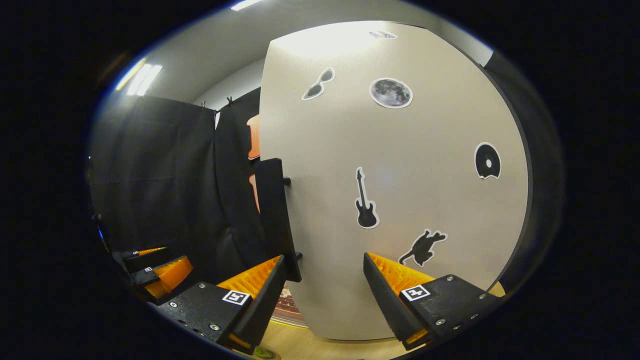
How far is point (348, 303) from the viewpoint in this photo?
14.4 centimetres

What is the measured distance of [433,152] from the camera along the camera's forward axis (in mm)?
107

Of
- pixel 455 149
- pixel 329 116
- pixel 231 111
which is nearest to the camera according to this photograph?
pixel 455 149

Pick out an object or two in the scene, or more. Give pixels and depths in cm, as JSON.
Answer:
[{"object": "handle", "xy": [275, 215], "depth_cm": 13.2}, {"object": "door", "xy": [394, 200], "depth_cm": 12.4}]

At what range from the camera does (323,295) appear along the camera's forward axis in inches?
6.22

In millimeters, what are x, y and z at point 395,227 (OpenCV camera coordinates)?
(65, 43, 124)

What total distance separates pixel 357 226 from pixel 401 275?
65 mm

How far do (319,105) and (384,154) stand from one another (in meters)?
0.091

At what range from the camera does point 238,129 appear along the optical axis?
449 millimetres

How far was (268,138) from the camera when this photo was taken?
0.184m

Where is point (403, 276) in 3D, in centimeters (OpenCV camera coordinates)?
(6.0, 7.6, 8.7)

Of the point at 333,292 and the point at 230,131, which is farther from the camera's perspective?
the point at 230,131

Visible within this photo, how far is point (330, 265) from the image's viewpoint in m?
0.153

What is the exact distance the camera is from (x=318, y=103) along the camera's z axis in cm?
15.3

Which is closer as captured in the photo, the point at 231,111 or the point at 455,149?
the point at 455,149

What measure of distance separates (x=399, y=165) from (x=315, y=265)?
5.82 inches

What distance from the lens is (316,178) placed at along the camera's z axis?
0.513 feet

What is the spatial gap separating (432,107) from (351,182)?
0.113 meters
